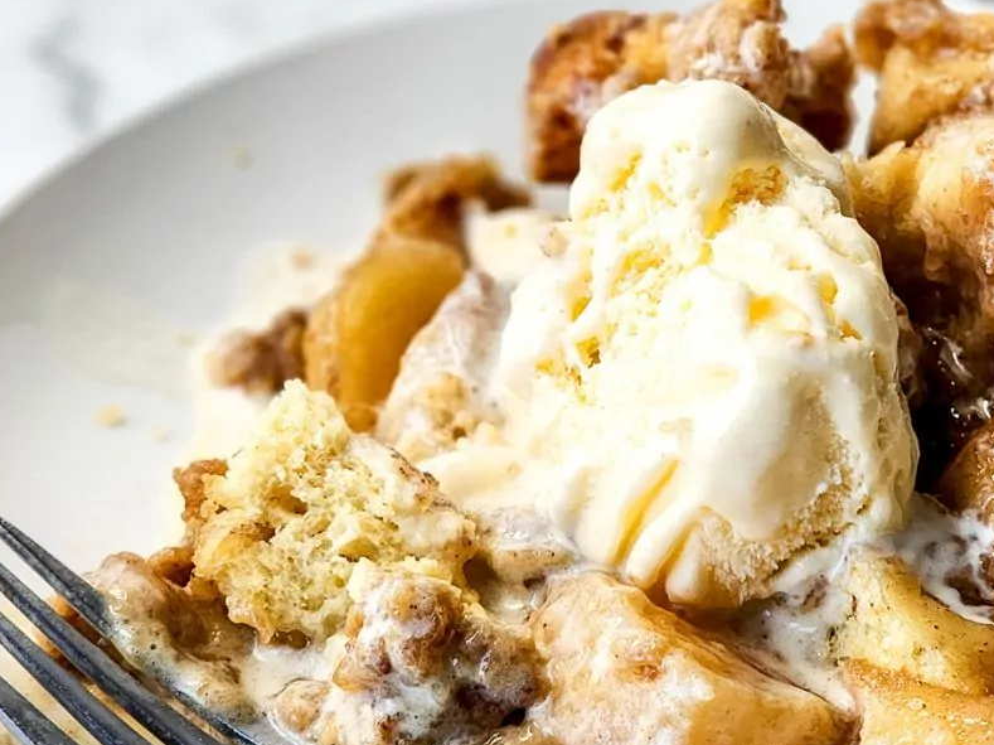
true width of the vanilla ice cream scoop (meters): 0.055
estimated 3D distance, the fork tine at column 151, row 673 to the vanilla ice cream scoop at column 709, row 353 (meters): 0.067
